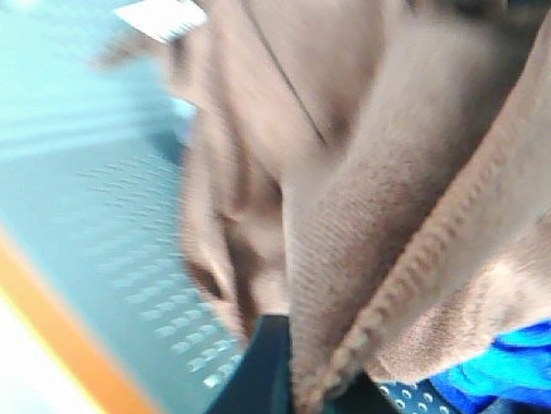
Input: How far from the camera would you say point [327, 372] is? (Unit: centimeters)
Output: 9.2 cm
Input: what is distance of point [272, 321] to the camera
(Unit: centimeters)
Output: 11.3 cm
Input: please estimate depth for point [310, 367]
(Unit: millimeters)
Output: 95 mm
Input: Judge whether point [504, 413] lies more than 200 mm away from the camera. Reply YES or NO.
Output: YES
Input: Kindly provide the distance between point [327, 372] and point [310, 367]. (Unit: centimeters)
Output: 0.4 cm
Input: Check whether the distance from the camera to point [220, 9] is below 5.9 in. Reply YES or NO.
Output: NO
